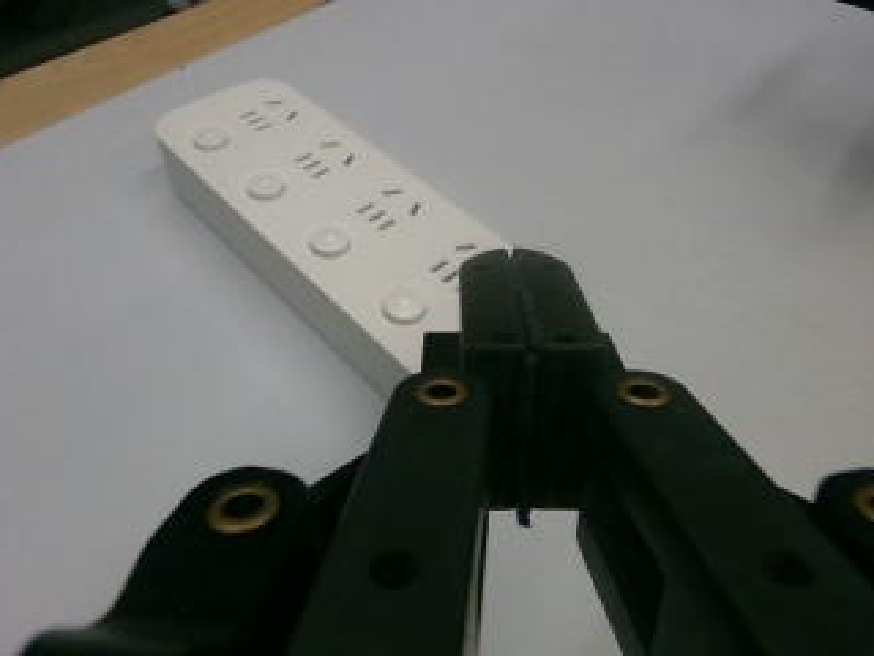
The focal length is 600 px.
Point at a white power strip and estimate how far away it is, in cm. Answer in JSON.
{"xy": [345, 230], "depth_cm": 22.8}
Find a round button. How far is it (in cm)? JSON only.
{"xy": [405, 307], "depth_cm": 20.5}
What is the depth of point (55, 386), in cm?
21.5
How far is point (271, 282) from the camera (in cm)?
24.4
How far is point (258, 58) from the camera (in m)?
0.35
